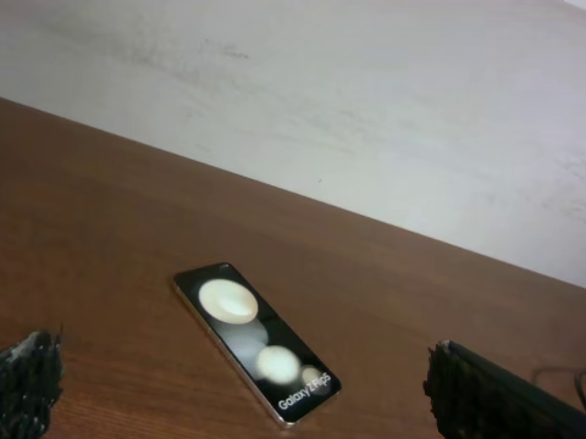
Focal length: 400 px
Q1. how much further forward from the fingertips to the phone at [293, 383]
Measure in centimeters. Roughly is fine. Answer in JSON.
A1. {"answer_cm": 15}

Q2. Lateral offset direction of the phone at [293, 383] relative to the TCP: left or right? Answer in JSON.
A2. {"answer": "right"}

